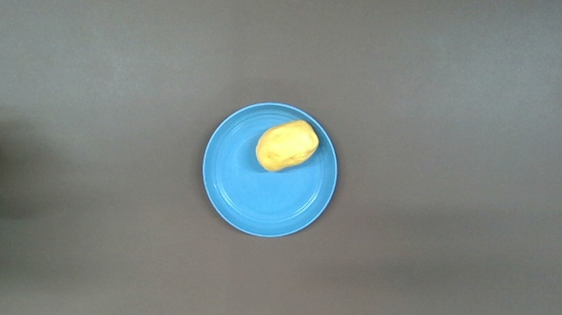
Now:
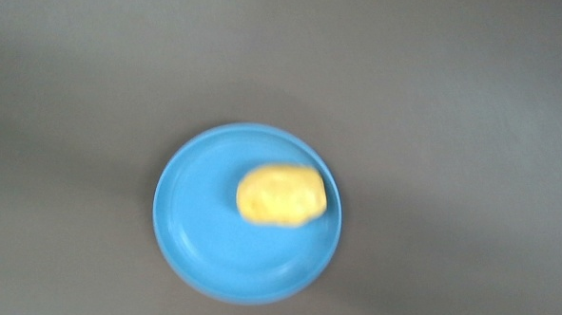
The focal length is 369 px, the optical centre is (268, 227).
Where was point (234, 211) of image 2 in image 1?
[258, 169]
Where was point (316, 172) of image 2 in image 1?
[304, 120]
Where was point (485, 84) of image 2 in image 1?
[399, 24]
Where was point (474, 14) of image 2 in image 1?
out of view
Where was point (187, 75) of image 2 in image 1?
[201, 89]
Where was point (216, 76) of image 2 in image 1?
[220, 83]
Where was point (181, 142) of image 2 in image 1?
[210, 135]
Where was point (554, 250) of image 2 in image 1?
[504, 121]
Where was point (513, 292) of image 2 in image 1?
[487, 165]
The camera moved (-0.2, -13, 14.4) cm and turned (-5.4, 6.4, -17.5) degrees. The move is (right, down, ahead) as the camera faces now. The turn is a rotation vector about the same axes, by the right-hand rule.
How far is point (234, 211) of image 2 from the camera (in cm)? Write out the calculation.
Match in image 1: (258, 169)
Lens distortion: small
Corrected for the turn = (258, 169) rotated by (5.4, -6.4, 17.5) degrees = (240, 126)
Disparity in y = 126 - 211 = -85 px
Pixels from centre = 126 - 227 = -101 px
Depth = (focal length · move down - pixels from centre · move ahead) / disparity = (369 · (-13) - (-101) · 14.4) / (-85) = (-4797 - (-1454.4)) / (-85) = -3342.6 / (-85) = 39.3 cm
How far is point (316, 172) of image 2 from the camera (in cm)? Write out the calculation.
Match in image 1: (304, 120)
Lens distortion: small
Corrected for the turn = (304, 120) rotated by (5.4, -6.4, 17.5) degrees = (300, 93)
Disparity in y = 93 - 172 = -79 px
Pixels from centre = 93 - 227 = -134 px
Depth = (focal length · move down - pixels from centre · move ahead) / disparity = (369 · (-13) - (-134) · 14.4) / (-79) = (-4797 - (-1929.6)) / (-79) = -2867.4 / (-79) = 36.3 cm
